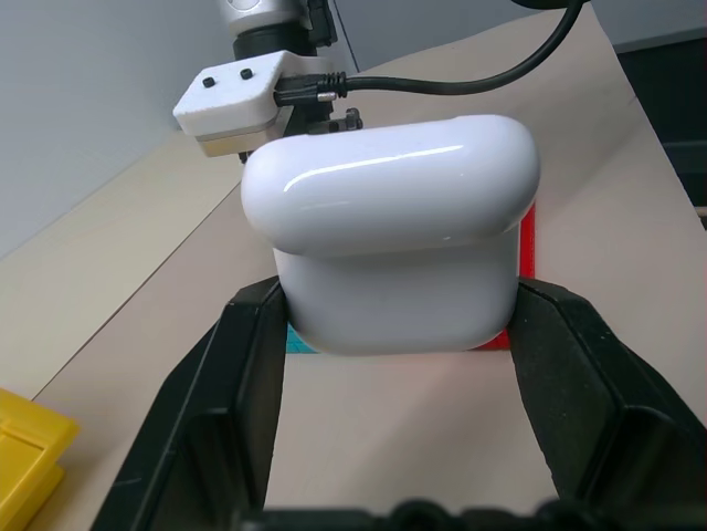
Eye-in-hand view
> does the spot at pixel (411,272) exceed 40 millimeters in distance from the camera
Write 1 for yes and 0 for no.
1
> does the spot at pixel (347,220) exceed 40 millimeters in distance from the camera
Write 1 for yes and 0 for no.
1
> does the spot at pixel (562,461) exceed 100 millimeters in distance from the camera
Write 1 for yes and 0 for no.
0
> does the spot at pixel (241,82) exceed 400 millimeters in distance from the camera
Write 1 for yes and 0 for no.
0
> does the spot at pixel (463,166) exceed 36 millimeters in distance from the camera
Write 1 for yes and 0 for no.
1
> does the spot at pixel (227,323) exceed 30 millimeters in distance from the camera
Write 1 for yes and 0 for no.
1
